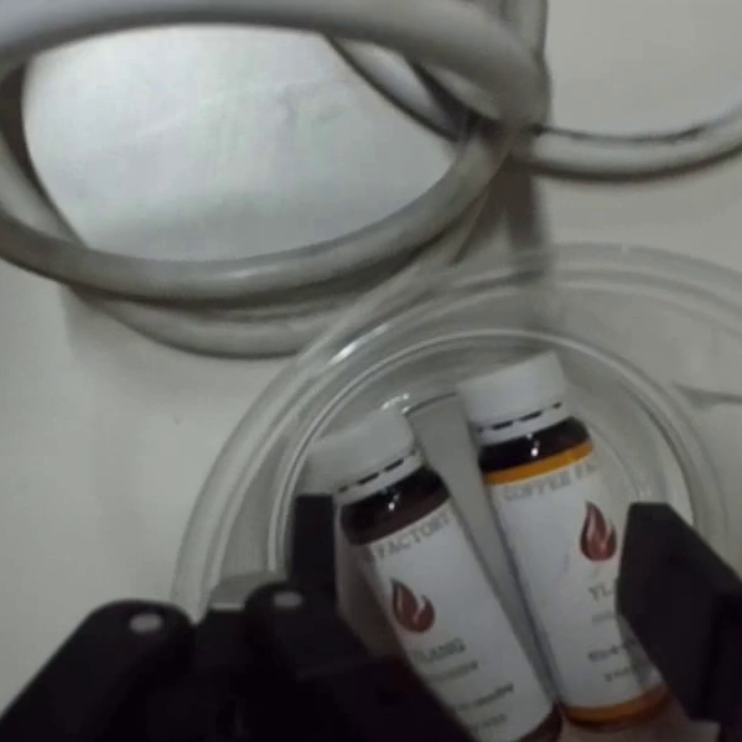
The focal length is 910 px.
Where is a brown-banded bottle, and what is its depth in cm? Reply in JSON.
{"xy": [445, 608], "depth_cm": 18.0}
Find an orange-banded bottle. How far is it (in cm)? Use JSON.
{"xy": [563, 544], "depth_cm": 17.8}
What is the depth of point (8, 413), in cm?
20.8
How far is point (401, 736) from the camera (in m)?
0.089
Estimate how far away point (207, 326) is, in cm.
19.8
